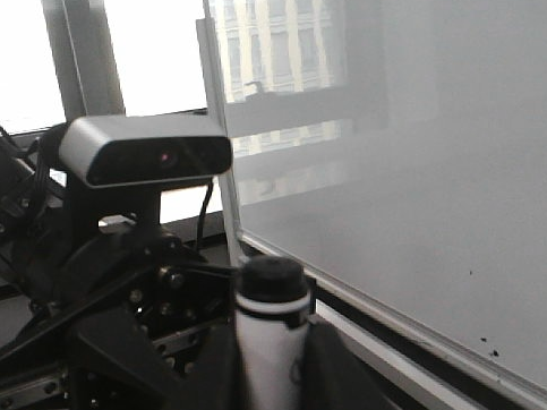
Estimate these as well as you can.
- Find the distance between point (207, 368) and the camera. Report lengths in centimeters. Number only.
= 9.2
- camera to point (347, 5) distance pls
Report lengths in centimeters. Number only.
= 45.0
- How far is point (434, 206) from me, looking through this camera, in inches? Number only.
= 15.7
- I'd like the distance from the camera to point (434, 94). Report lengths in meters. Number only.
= 0.375
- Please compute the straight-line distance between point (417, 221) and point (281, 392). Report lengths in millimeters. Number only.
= 336
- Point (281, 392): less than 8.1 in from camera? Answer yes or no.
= yes
